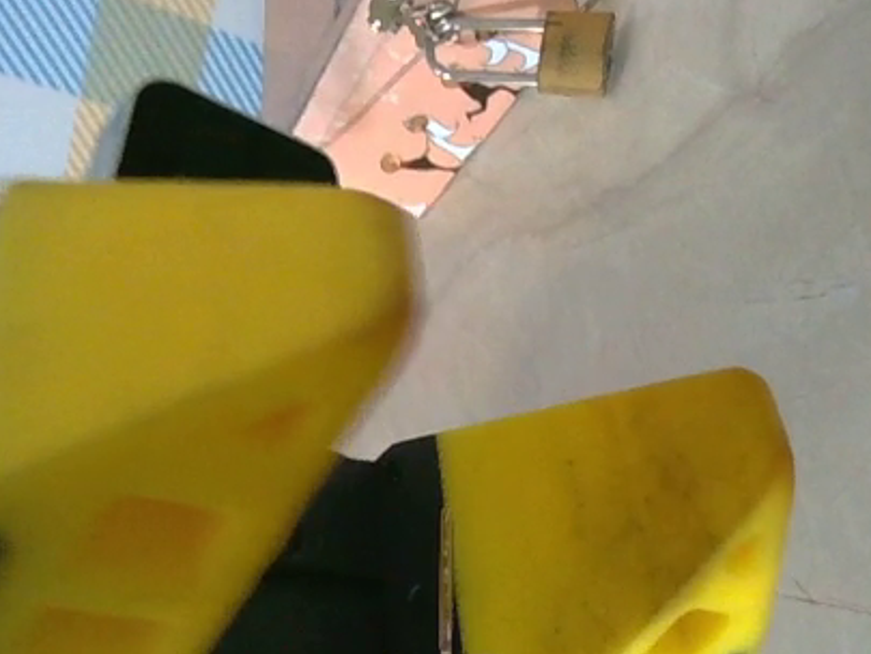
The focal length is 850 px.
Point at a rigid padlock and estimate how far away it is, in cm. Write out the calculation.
Pixel: (573, 63)
Endpoints: (371, 25), (612, 58)
Span in the image = √((612 − 371)² + (58 − 25)²) = 243 px
True span ≈ 9.7 cm
Depth = focal length × true span / span in the image = 850 × 9.7 / 243 = 33.9 cm
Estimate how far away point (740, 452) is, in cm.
9.4
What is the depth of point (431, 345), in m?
0.422
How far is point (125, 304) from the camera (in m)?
0.063
